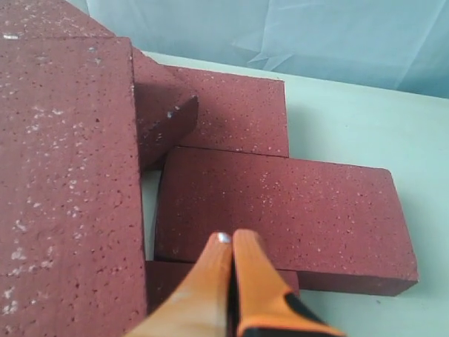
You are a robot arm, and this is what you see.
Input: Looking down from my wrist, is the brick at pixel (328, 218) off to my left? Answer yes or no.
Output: No
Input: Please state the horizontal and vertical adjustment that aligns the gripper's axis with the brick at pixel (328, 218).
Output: Right: 91 mm; down: 100 mm
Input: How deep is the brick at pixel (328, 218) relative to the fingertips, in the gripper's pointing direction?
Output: Approx. 205 mm
